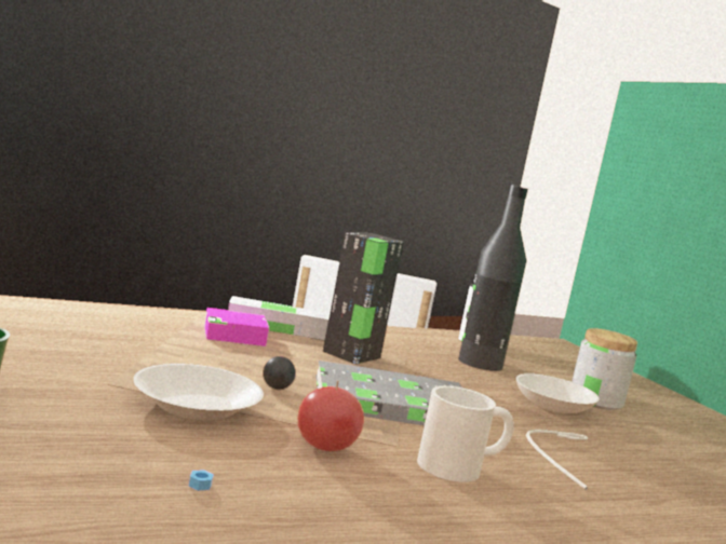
> How far away from the viewer does the box seen at (236, 327) sit (m)?
1.167
> Could you estimate how far the ball seen at (279, 372) is from the camera (m)?
0.981
> Report the point-to-point distance between point (488, 453) and point (389, 269). Use m.
0.392
> Which is nearer in depth, point (389, 269) or point (470, 431)?
point (470, 431)
> From where this photo was taken, how far away is the plate seen at (198, 390) (m)?
0.935
> Distance, the plate seen at (198, 390) to the box seen at (236, 327) (m)?
0.240
